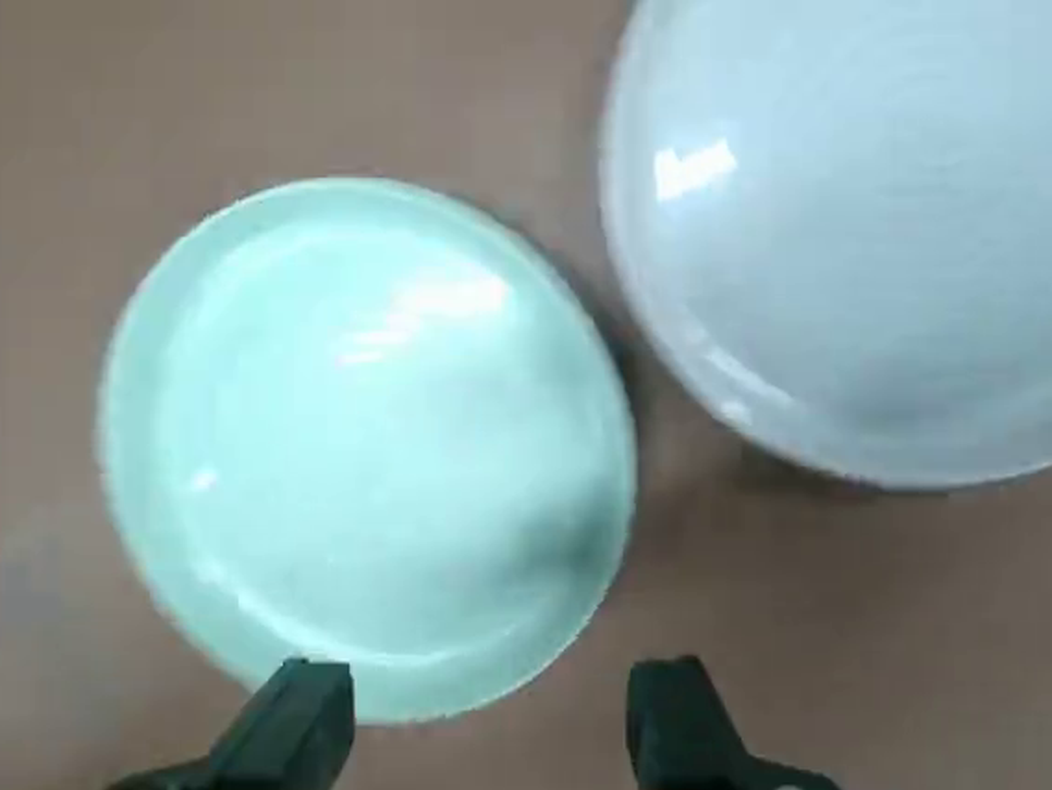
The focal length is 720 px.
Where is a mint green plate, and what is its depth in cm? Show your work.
Pixel: (368, 444)
Edges: (106, 357), (627, 537)
Apparent span = √((627 - 106)² + (537 - 357)²) = 551 px
True span ≈ 18.6 cm
Depth = focal length × true span / apparent span = 720 × 18.6 / 551 = 24.3 cm
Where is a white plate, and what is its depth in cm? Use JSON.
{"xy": [884, 222], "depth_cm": 21.1}
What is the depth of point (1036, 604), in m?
0.23
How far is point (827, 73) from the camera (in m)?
0.20
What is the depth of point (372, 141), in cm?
23.1
